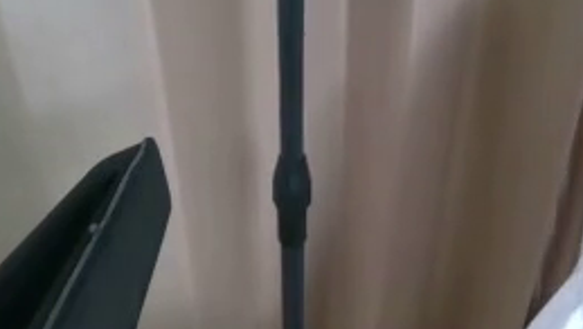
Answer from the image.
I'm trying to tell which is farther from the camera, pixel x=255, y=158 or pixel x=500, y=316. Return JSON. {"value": "pixel x=500, y=316"}
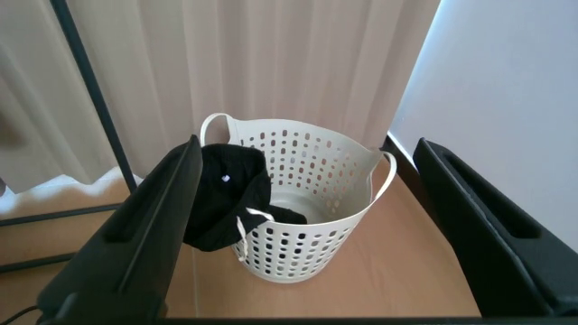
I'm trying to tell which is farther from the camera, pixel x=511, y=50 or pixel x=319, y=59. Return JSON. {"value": "pixel x=319, y=59"}
